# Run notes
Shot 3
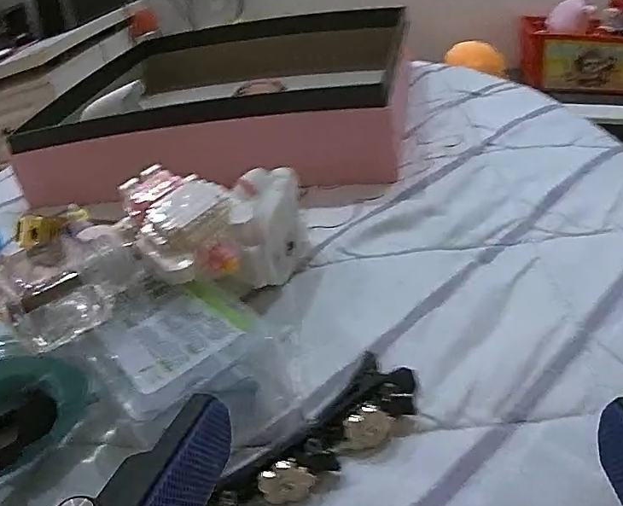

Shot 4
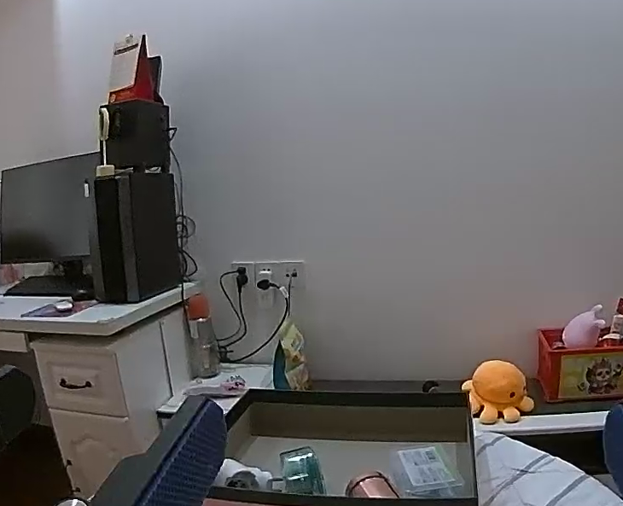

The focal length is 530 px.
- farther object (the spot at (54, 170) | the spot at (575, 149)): spot at (54, 170)
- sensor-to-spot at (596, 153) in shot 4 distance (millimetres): 1386
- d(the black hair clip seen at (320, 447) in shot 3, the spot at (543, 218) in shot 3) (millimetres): 158
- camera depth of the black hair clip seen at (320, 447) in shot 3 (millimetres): 149
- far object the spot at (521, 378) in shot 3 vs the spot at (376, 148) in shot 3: spot at (376, 148) in shot 3
